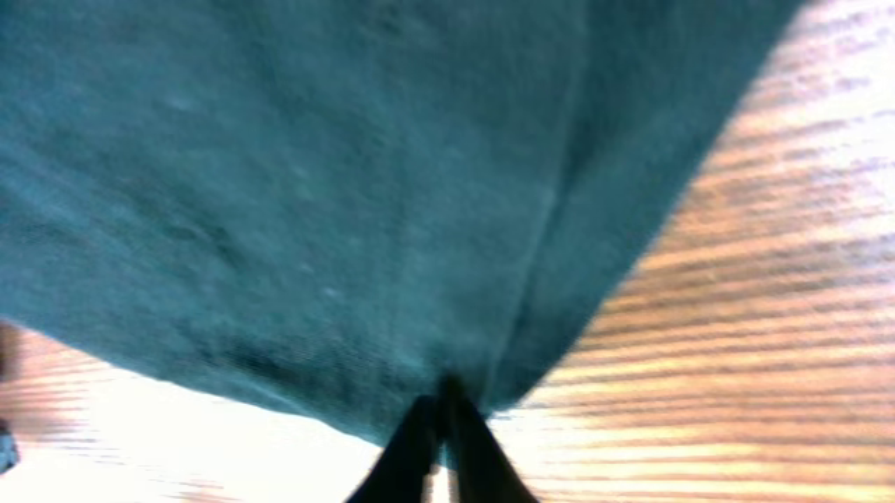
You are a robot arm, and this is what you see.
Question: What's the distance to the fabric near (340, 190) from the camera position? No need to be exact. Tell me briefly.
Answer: 70 mm.

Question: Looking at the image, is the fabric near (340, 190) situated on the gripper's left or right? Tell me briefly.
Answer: The fabric near (340, 190)? left.

